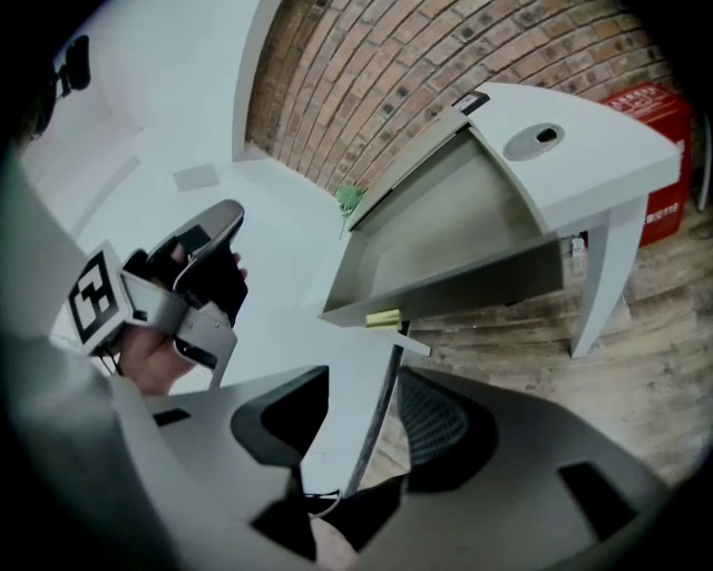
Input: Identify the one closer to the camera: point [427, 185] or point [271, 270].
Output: Point [427, 185]
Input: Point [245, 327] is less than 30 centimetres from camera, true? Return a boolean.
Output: False
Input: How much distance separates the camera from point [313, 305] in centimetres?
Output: 49.8 centimetres
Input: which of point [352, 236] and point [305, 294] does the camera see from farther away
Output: Point [305, 294]
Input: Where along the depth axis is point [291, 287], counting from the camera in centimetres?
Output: 78.0 centimetres
